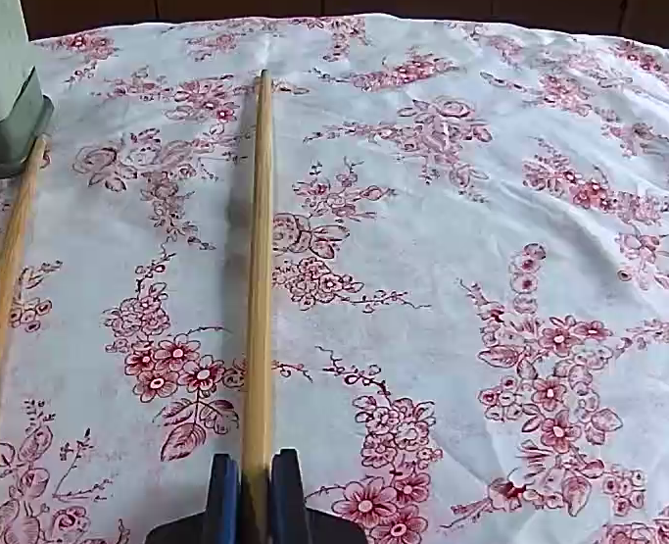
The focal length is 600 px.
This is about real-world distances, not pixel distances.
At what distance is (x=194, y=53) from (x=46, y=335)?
0.587ft

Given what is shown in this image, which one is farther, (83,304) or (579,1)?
(579,1)

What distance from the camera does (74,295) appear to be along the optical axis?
16.6cm

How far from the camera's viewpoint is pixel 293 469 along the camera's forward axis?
110mm

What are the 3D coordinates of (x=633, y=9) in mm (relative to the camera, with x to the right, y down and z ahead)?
(825, -715, 1387)

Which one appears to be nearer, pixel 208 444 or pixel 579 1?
pixel 208 444

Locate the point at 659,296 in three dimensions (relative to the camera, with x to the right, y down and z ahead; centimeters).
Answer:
(11.0, 0.6, 18.2)

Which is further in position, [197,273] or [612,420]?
[197,273]

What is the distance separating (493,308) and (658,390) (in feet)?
0.183

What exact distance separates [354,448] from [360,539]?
4.7 cm

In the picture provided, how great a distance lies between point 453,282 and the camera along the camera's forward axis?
0.180 m

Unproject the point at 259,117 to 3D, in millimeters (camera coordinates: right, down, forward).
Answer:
(-29, -62, 236)

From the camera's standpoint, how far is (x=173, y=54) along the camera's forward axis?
280 mm

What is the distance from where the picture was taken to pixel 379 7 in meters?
1.347

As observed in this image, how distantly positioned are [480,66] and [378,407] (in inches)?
8.35

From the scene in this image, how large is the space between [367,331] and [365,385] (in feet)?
0.059

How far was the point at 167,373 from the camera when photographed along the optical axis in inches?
5.83

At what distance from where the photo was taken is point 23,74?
0.211 metres

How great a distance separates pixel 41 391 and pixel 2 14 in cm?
14.4

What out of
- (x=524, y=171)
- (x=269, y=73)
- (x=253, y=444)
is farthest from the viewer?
(x=269, y=73)

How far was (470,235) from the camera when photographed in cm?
19.6

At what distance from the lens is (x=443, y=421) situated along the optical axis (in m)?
0.144

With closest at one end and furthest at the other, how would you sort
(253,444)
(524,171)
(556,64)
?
1. (253,444)
2. (524,171)
3. (556,64)
